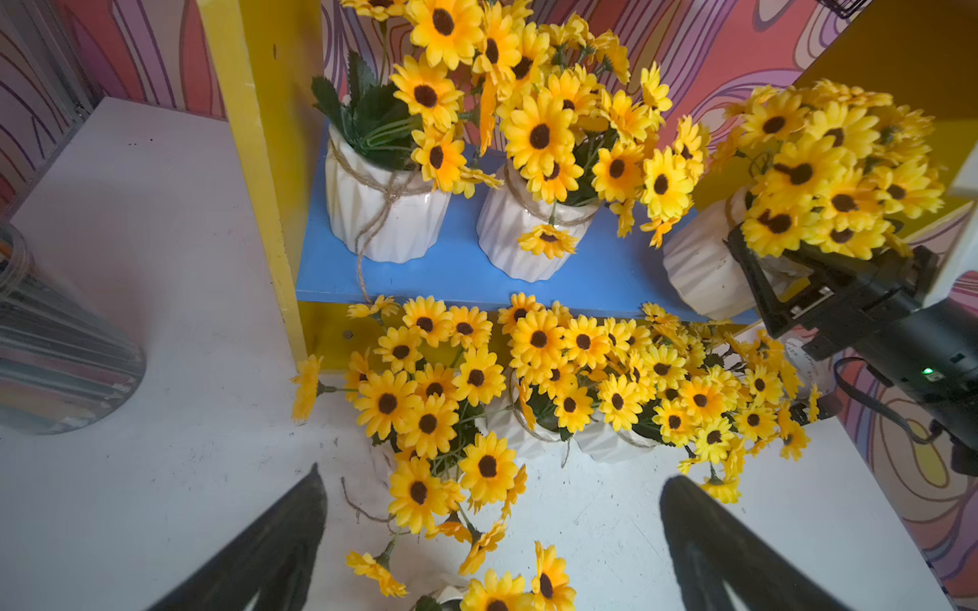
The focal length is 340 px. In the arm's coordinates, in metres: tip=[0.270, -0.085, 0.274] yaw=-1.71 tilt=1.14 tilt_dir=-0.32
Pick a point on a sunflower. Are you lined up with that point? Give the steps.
Sunflower: at (667, 200)
Where the gripper would land, going straight down: (411, 534)
Gap right in the picture ≈ 0.103 m
Gap up in the picture ≈ 0.146 m
Picture right, in the arm's axes = (cos(yaw), sin(yaw)) = (cos(-1.71), sin(-1.71)) = (-0.139, -0.990)
Picture up, in the arm's axes = (-sin(yaw), cos(yaw)) = (0.990, -0.139)
Move = gap right × picture right + gap up × picture up = 0.103 × (-0.139, -0.990) + 0.146 × (0.990, -0.139) = (0.130, -0.122) m
New position = tip + move = (0.270, -0.085) + (0.130, -0.122) = (0.400, -0.207) m
Length of the move = √(0.130² + (-0.122)²) = 0.178 m
Lined up (within 0.02 m)? 0.178 ≥ 0.02, so no
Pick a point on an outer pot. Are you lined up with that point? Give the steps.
Outer pot: at (405, 236)
Where the gripper would land, going straight down: (411, 534)
Gap right in the picture ≈ -0.035 m
Gap up in the picture ≈ 0.168 m
Picture right, in the arm's axes = (cos(yaw), sin(yaw)) = (cos(-1.71), sin(-1.71)) = (-0.139, -0.990)
Picture up, in the arm's axes = (-sin(yaw), cos(yaw)) = (0.990, -0.139)
Move = gap right × picture right + gap up × picture up = -0.035 × (-0.139, -0.990) + 0.168 × (0.990, -0.139) = (0.171, 0.011) m
New position = tip + move = (0.270, -0.085) + (0.171, 0.011) = (0.441, -0.074) m
Length of the move = √(0.171² + 0.011²) = 0.171 m
Lined up (within 0.02 m)? 0.171 ≥ 0.02, so no
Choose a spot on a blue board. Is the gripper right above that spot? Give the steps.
Blue board: at (613, 276)
Where the gripper would land, going straight down: (411, 534)
Gap right in the picture ≈ 0.175 m
Gap up in the picture ≈ 0.212 m
Picture right, in the arm's axes = (cos(yaw), sin(yaw)) = (cos(-1.71), sin(-1.71)) = (-0.139, -0.990)
Picture up, in the arm's axes = (-sin(yaw), cos(yaw)) = (0.990, -0.139)
Move = gap right × picture right + gap up × picture up = 0.175 × (-0.139, -0.990) + 0.212 × (0.990, -0.139) = (0.186, -0.203) m
New position = tip + move = (0.270, -0.085) + (0.186, -0.203) = (0.456, -0.288) m
Length of the move = √(0.186² + (-0.203)²) = 0.275 m
Lined up (within 0.02 m)? 0.275 ≥ 0.02, so no
